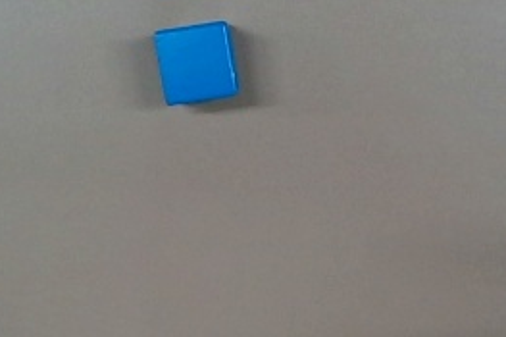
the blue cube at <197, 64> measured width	4.9cm.
